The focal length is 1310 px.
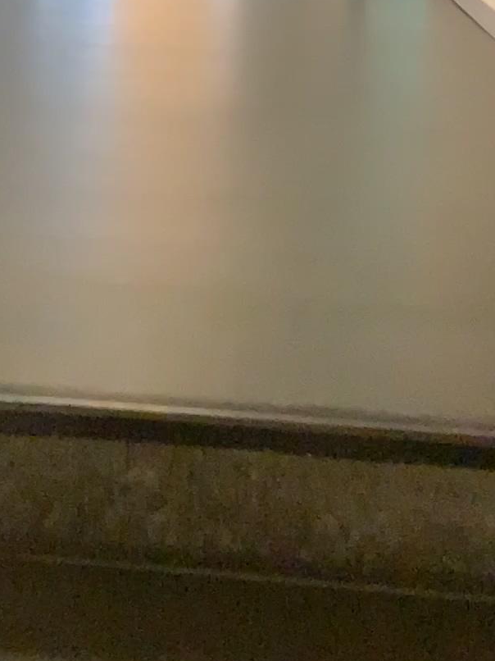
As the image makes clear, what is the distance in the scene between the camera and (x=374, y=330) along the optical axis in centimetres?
154

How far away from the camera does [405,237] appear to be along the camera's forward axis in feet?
6.27

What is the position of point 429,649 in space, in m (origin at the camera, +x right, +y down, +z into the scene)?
(0.17, 0.29, 1.27)

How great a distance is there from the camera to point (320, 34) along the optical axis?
3772mm

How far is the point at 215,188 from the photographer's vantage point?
2104mm

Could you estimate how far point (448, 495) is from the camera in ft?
4.38

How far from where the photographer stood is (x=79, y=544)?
4.41 feet

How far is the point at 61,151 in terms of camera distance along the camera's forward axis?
228 cm

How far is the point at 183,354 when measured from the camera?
1437 millimetres

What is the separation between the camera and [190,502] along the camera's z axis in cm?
134
